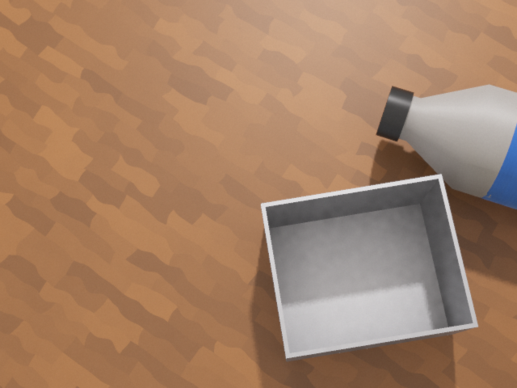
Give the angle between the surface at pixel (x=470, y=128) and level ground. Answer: 32°
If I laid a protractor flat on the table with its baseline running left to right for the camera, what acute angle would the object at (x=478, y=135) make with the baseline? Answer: 20°
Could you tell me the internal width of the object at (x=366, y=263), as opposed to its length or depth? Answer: 3 inches
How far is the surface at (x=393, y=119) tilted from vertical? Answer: 54°
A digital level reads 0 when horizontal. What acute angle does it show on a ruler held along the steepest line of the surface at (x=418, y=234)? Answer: 0°
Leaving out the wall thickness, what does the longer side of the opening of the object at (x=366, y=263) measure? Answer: 4 inches
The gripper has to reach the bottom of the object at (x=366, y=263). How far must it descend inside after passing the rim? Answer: 2 inches
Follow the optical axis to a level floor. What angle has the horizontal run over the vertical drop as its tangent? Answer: 16°
